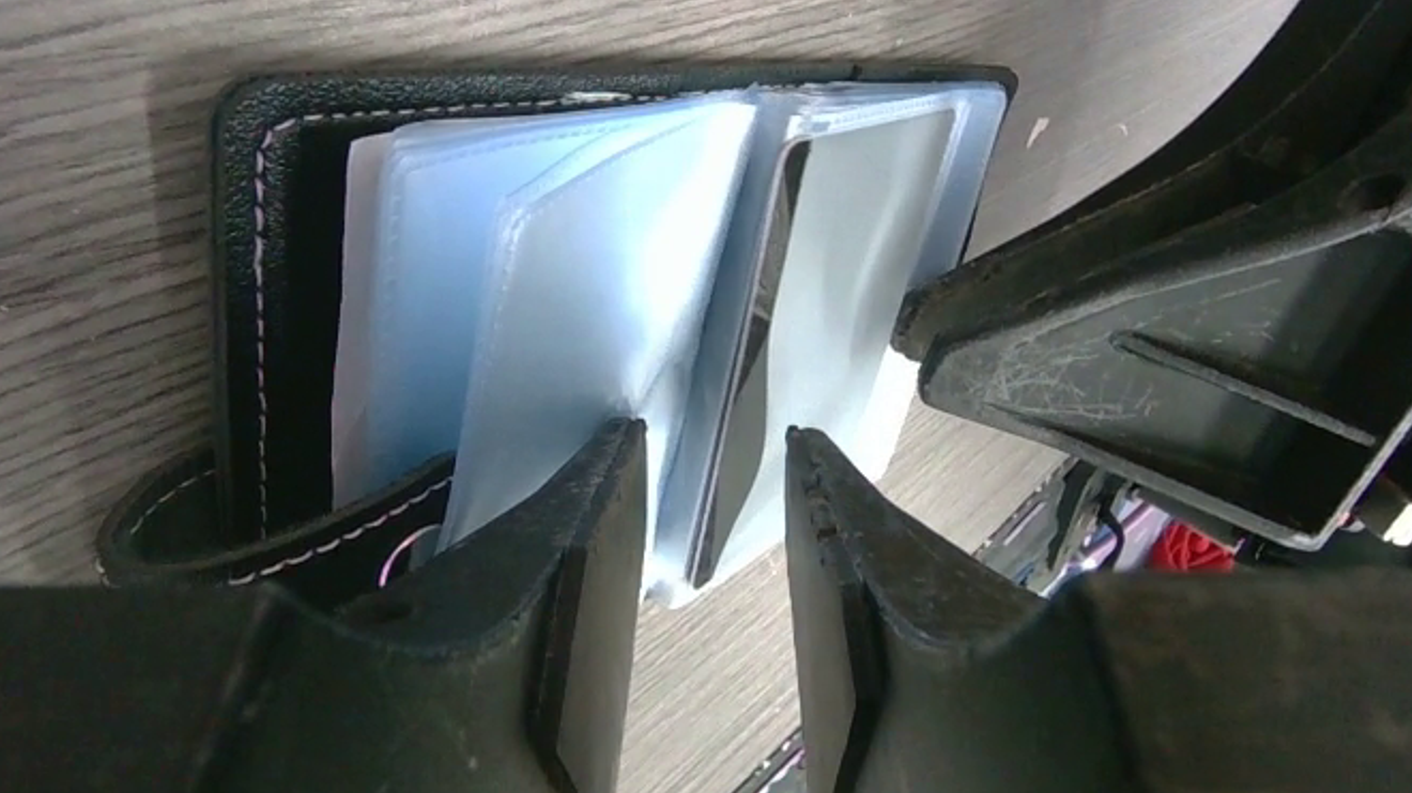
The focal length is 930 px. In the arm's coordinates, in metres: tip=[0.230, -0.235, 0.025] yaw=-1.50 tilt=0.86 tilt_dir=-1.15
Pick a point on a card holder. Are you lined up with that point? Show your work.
Card holder: pixel (279, 216)
Spot straight below the gripper: (672, 413)
Offset right in the picture ~ -0.052 m
Offset up in the picture ~ 0.057 m
Picture right, in the arm's axes = (cos(yaw), sin(yaw)) = (cos(-1.50), sin(-1.50)) = (0.071, -0.997)
Picture up, in the arm's axes = (-sin(yaw), cos(yaw)) = (0.997, 0.071)
Move = offset right * picture right + offset up * picture up = -0.052 * (0.071, -0.997) + 0.057 * (0.997, 0.071) = (0.053, 0.056) m
Goal = tip + move = (0.230, -0.235) + (0.053, 0.056) = (0.283, -0.179) m
Distance to move = sqrt(0.053**2 + 0.056**2) = 0.077 m
Lined up (within 0.02 m)? 0.077 >= 0.02, so no
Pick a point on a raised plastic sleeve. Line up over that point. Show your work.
Raised plastic sleeve: pixel (858, 236)
Spot straight below the gripper: (672, 413)
Offset right in the picture ~ 0.040 m
Offset up in the picture ~ 0.019 m
Picture right, in the arm's axes = (cos(yaw), sin(yaw)) = (cos(-1.50), sin(-1.50)) = (0.071, -0.997)
Picture up, in the arm's axes = (-sin(yaw), cos(yaw)) = (0.997, 0.071)
Move = offset right * picture right + offset up * picture up = 0.040 * (0.071, -0.997) + 0.019 * (0.997, 0.071) = (0.022, -0.039) m
Goal = tip + move = (0.230, -0.235) + (0.022, -0.039) = (0.252, -0.274) m
Distance to move = sqrt(0.022**2 + (-0.039)**2) = 0.045 m
Lined up before the move (within 0.02 m)? 0.045 >= 0.02, so no
